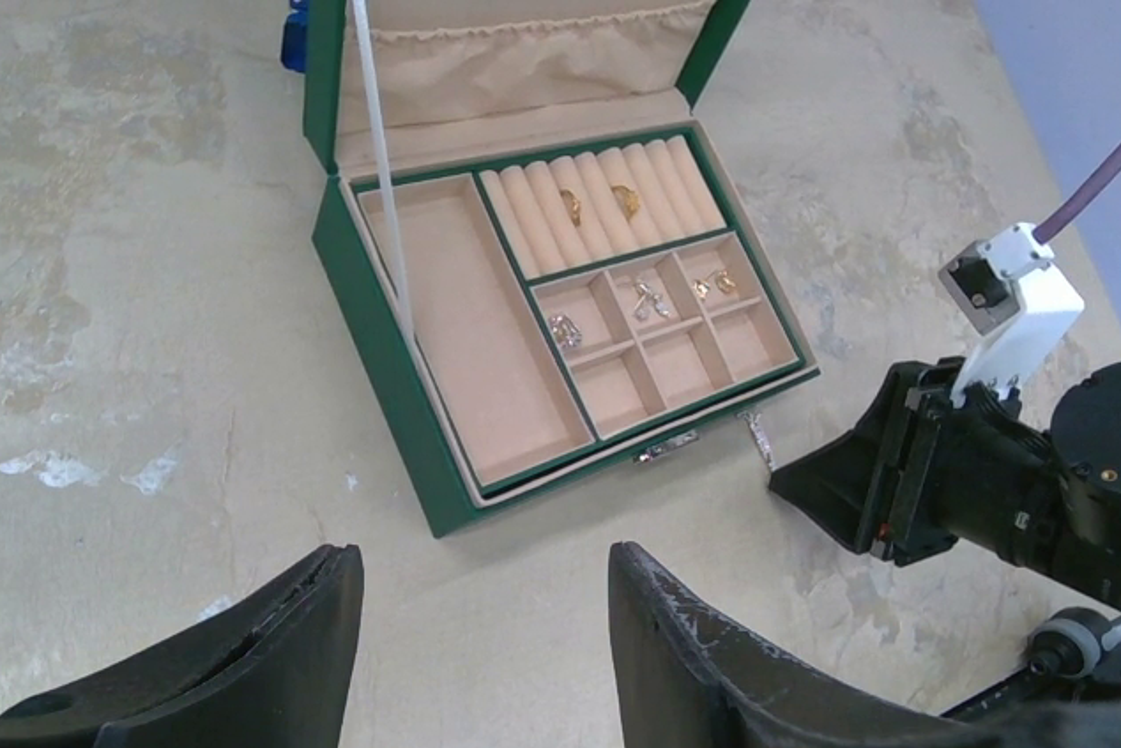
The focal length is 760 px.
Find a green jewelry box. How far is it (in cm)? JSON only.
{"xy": [580, 299], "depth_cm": 39.7}
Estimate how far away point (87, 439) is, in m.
0.33
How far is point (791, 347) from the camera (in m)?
0.43
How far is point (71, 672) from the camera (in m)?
0.30
